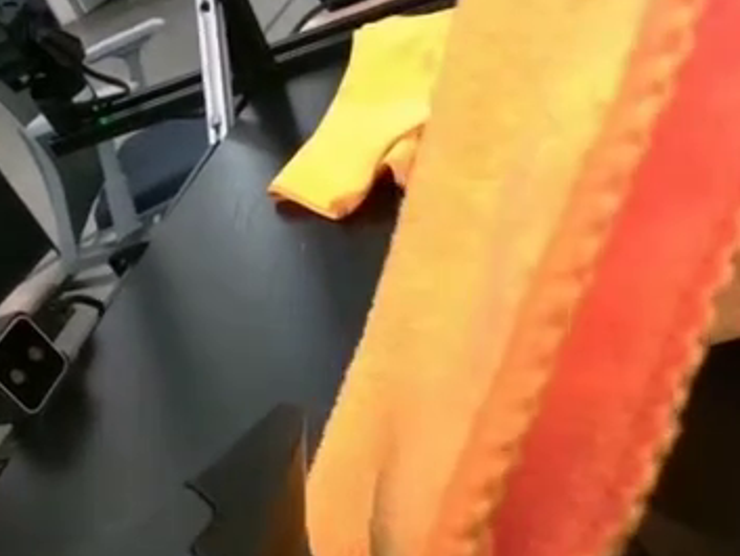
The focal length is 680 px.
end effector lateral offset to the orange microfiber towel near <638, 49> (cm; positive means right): +2
